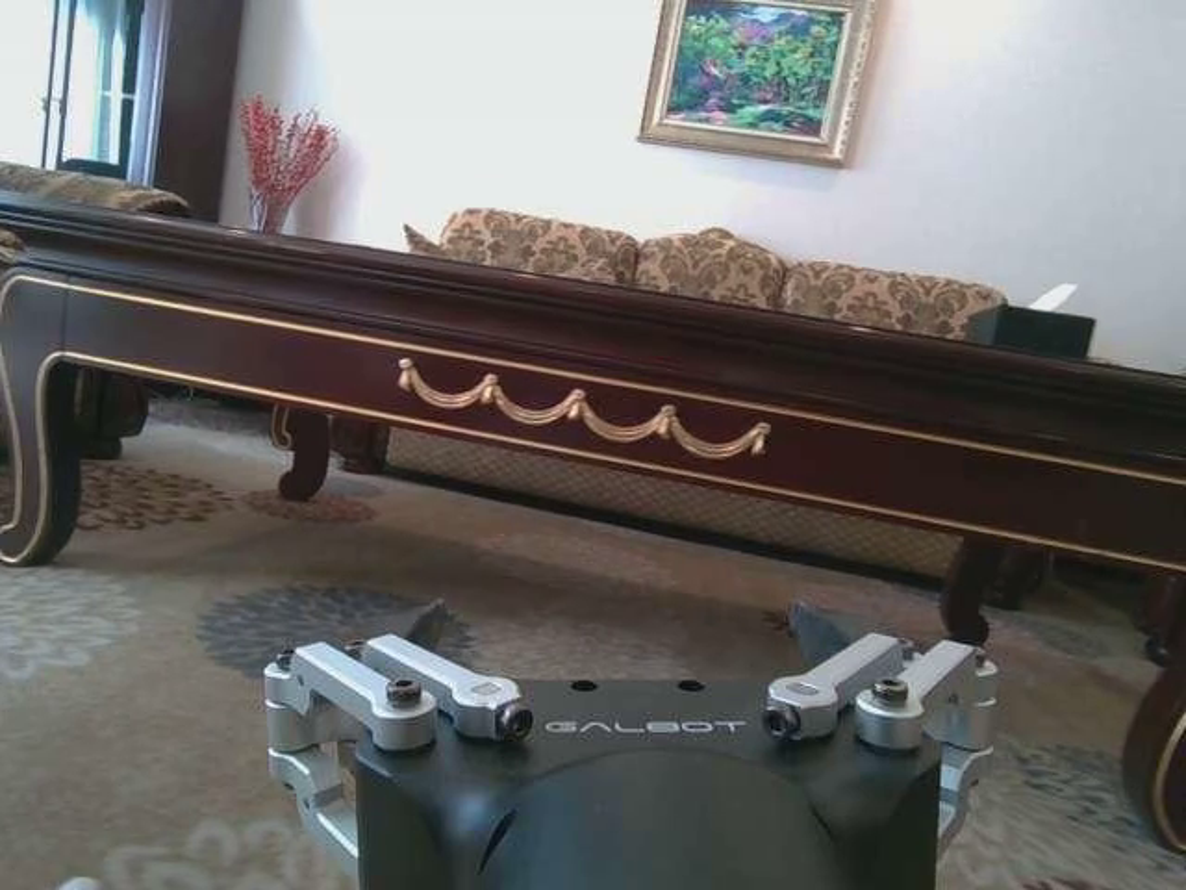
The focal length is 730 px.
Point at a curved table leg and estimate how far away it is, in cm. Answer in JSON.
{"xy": [39, 388], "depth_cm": 100.6}
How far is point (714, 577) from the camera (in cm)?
168.3
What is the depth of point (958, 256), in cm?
271.0
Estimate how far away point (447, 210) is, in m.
3.04
